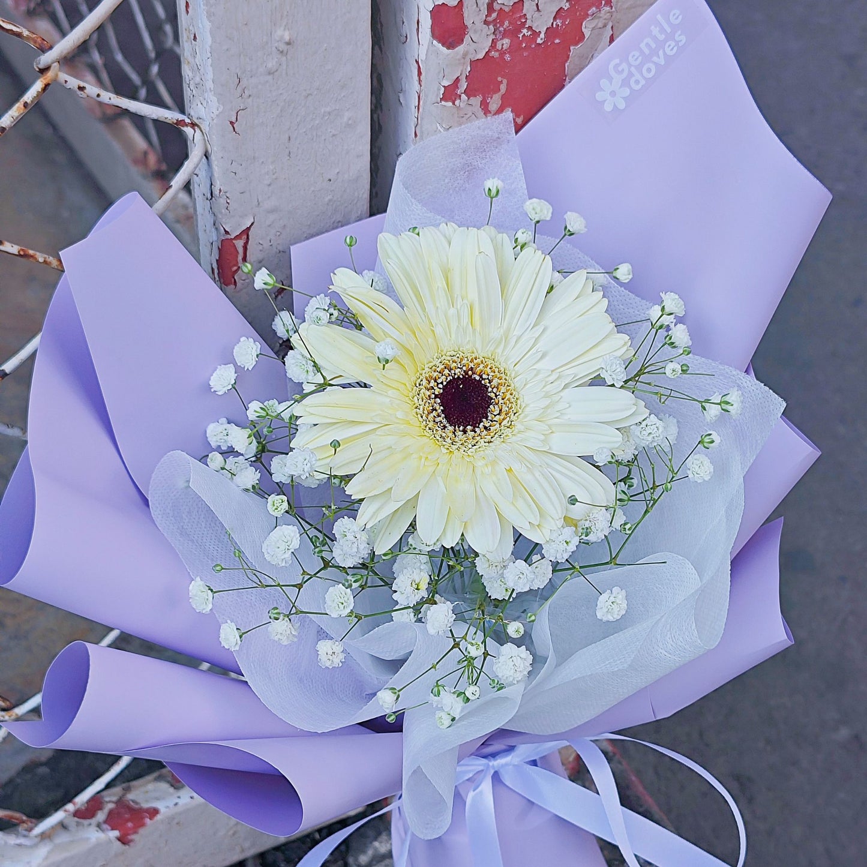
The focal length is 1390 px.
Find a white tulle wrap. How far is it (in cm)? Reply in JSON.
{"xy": [566, 621], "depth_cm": 46.6}
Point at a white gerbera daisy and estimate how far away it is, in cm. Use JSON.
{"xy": [467, 392], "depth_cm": 43.1}
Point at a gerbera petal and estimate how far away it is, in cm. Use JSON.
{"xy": [525, 290], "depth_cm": 42.8}
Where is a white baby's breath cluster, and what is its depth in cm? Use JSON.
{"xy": [432, 568], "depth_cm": 45.5}
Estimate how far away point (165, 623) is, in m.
0.454
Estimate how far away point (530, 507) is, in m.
0.421
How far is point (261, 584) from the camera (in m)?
0.441
